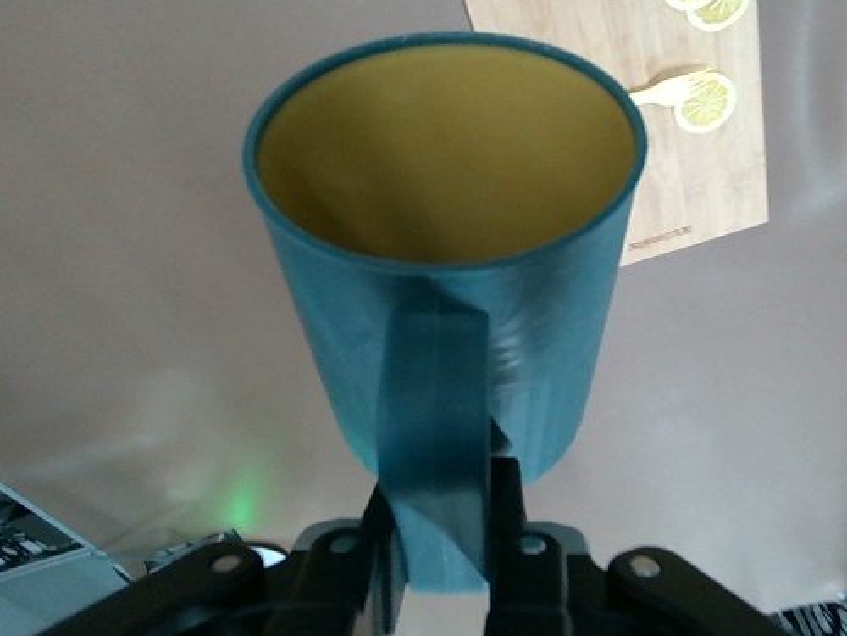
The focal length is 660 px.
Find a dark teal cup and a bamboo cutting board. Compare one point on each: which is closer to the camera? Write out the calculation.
Dark teal cup: at (441, 178), depth ≈ 17.6 cm
Bamboo cutting board: at (595, 7), depth ≈ 55.0 cm
Compare the depths: 17.6 < 55.0
Closer to the camera: dark teal cup
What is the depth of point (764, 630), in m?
0.095
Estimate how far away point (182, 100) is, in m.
0.577
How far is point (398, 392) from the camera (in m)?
0.103
